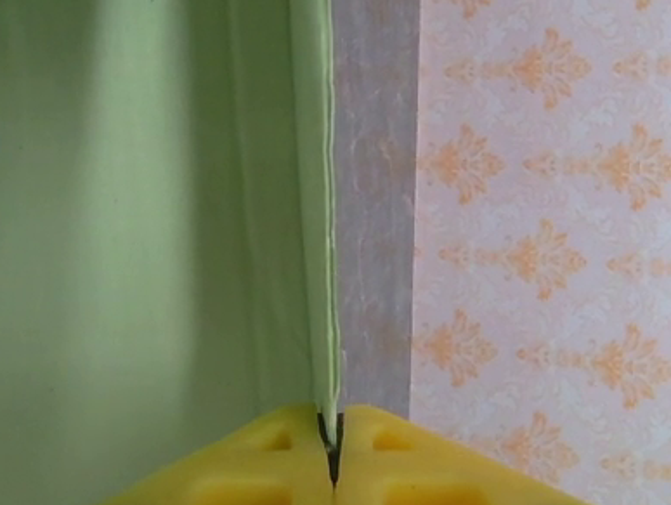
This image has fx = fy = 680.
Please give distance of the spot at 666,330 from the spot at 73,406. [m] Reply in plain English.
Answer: The actual distance between the spot at 666,330 and the spot at 73,406 is close to 0.447 metres.
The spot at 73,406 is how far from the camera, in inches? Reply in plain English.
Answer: In camera coordinates, the spot at 73,406 has a depth of 5.4 inches.
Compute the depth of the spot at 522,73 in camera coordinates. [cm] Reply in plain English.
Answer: Along the camera's viewing axis, the spot at 522,73 is 50.0 centimetres out.
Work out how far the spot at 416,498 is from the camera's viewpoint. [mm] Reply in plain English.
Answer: From the viewpoint of this photo, the spot at 416,498 is 74 millimetres away.
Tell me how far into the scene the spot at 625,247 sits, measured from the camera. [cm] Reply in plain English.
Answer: Looking through the camera, the spot at 625,247 is about 48.6 centimetres away.
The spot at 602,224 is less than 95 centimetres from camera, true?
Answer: yes
